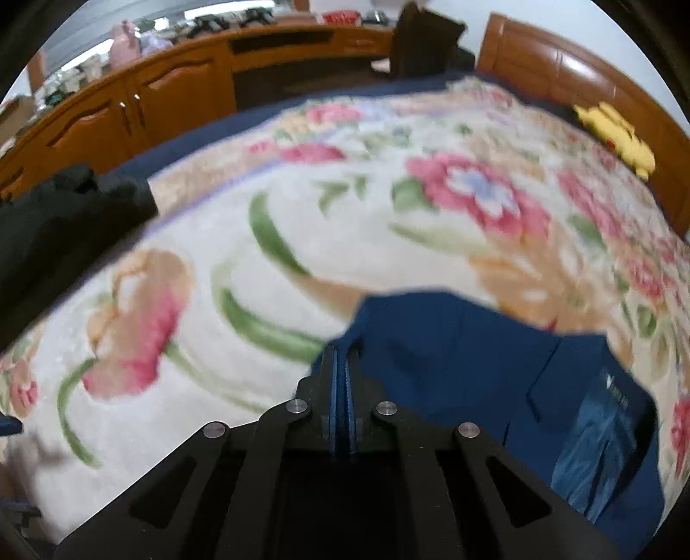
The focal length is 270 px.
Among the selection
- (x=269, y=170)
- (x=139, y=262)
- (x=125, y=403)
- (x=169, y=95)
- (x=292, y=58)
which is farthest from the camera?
(x=292, y=58)

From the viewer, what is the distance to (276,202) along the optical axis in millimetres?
262

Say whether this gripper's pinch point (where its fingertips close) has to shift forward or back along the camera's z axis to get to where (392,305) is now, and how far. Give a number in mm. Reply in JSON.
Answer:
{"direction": "forward", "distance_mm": 38}

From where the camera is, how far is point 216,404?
0.145m

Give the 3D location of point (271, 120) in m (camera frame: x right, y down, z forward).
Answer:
(-0.123, -0.311, 0.420)

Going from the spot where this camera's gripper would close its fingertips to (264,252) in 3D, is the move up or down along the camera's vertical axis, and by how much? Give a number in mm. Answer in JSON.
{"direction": "up", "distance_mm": 65}

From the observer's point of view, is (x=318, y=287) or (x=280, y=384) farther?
(x=318, y=287)

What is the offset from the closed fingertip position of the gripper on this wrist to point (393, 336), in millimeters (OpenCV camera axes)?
(33, -6, 25)

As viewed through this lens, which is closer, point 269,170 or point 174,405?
point 174,405

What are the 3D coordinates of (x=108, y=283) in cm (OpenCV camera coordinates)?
(-23.7, -0.3, 20.1)

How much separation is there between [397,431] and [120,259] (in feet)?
1.003

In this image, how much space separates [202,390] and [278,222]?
163 mm

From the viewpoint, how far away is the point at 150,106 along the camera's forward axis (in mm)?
559

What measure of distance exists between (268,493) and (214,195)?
30.6 cm

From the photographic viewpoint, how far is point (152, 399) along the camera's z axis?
141 mm

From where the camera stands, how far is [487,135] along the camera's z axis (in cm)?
43.1

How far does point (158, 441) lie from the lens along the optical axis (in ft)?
0.408

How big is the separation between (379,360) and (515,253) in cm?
19.1

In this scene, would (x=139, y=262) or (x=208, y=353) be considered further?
(x=139, y=262)

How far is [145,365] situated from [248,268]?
0.382 feet

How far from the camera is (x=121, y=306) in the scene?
0.185 meters

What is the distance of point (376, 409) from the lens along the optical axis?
7.5 cm

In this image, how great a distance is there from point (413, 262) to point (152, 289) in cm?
22.9

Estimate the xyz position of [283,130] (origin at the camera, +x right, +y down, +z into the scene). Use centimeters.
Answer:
(-9.1, -26.2, 38.9)

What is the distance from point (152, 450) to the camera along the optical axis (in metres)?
0.120

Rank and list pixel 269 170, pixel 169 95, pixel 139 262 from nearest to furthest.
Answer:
pixel 139 262 → pixel 269 170 → pixel 169 95

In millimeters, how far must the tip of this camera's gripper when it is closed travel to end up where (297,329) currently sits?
57
